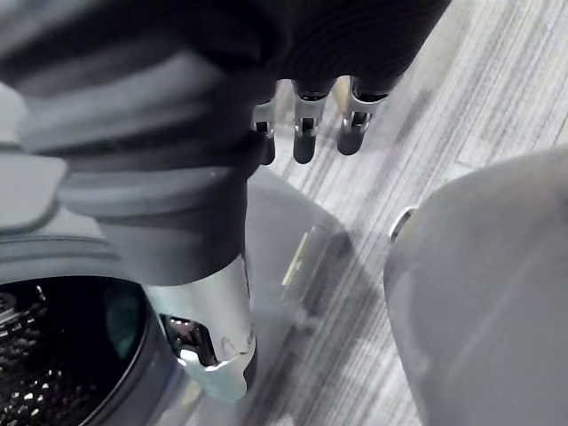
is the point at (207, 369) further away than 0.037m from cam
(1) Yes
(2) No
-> 1
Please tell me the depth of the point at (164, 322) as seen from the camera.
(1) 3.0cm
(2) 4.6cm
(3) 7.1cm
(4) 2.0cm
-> 3
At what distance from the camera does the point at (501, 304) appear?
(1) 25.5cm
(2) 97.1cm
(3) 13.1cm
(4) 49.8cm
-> 3
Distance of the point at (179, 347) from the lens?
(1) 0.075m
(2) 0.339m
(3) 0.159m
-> 1
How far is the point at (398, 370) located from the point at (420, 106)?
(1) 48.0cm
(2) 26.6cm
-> 1
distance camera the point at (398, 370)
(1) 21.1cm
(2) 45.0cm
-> 2
